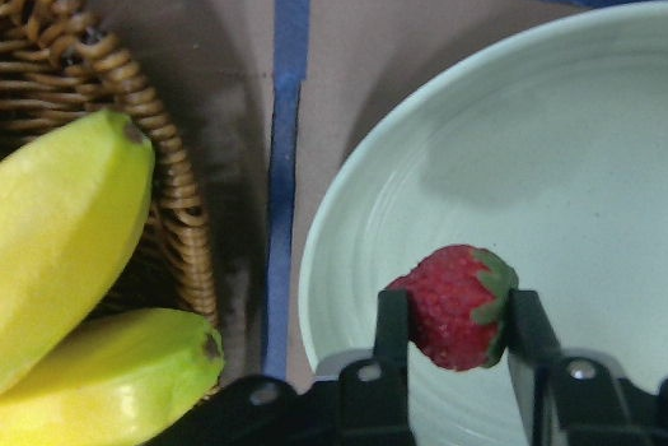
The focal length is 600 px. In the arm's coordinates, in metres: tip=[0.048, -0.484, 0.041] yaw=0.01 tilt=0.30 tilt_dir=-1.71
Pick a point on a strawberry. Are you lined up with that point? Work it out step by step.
Strawberry: at (459, 287)
Going straight down, the gripper lands at: (459, 325)
Gap right in the image ≈ 0.000 m
Gap up in the image ≈ 0.021 m
Image right, in the arm's axes = (cos(yaw), sin(yaw)) = (cos(0.01), sin(0.01)) = (1.000, 0.010)
Image up, in the arm's axes = (-sin(yaw), cos(yaw)) = (-0.010, 1.000)
Move = gap right · image right + gap up · image up = 0.000 · (1.000, 0.010) + 0.021 · (-0.010, 1.000) = (0.000, 0.021) m
Target = tip + move = (0.048, -0.484) + (0.000, 0.021) = (0.048, -0.463) m
Length of the move = √(0.000² + 0.021²) = 0.021 m
Lined up (within 0.02 m)? 0.021 ≥ 0.02, so no
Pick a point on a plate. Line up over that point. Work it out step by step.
Plate: at (624, 149)
Going straight down, the gripper lands at: (459, 325)
Gap right in the image ≈ 0.045 m
Gap up in the image ≈ 0.037 m
Image right, in the arm's axes = (cos(yaw), sin(yaw)) = (cos(0.01), sin(0.01)) = (1.000, 0.010)
Image up, in the arm's axes = (-sin(yaw), cos(yaw)) = (-0.010, 1.000)
Move = gap right · image right + gap up · image up = 0.045 · (1.000, 0.010) + 0.037 · (-0.010, 1.000) = (0.045, 0.037) m
Target = tip + move = (0.048, -0.484) + (0.045, 0.037) = (0.093, -0.447) m
Length of the move = √(0.045² + 0.037²) = 0.058 m
Lined up before the move (within 0.02 m)? 0.058 ≥ 0.02, so no
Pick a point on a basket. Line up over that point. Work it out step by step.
Basket: at (66, 68)
Going straight down, the gripper lands at: (459, 325)
Gap right in the image ≈ -0.107 m
Gap up in the image ≈ 0.062 m
Image right, in the arm's axes = (cos(yaw), sin(yaw)) = (cos(0.01), sin(0.01)) = (1.000, 0.010)
Image up, in the arm's axes = (-sin(yaw), cos(yaw)) = (-0.010, 1.000)
Move = gap right · image right + gap up · image up = -0.107 · (1.000, 0.010) + 0.062 · (-0.010, 1.000) = (-0.108, 0.061) m
Target = tip + move = (0.048, -0.484) + (-0.108, 0.061) = (-0.060, -0.423) m
Length of the move = √((-0.108)² + 0.061²) = 0.124 m
Lined up before the move (within 0.02 m)? 0.124 ≥ 0.02, so no
